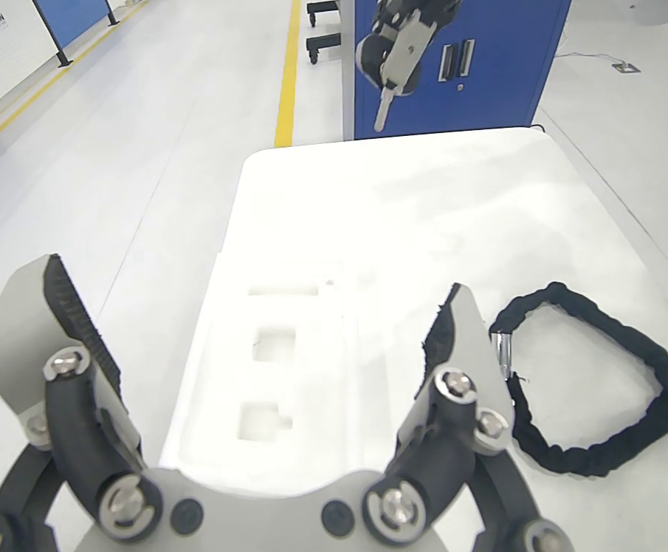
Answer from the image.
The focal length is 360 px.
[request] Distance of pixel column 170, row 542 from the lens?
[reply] 0.05 meters from the camera.
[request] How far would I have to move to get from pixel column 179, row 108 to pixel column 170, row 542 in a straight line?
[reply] I get 2.71 meters.
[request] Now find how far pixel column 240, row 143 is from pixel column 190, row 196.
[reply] Approximately 0.49 meters.
